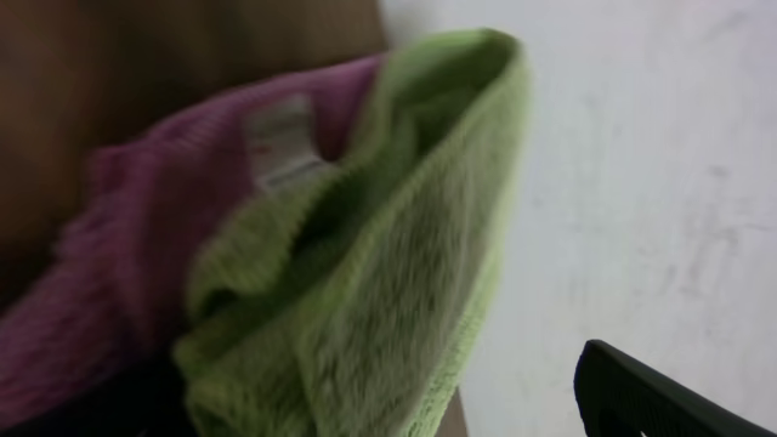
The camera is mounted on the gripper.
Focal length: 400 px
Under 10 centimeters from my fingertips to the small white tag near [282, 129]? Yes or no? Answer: Yes.
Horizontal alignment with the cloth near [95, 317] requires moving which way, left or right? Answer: left
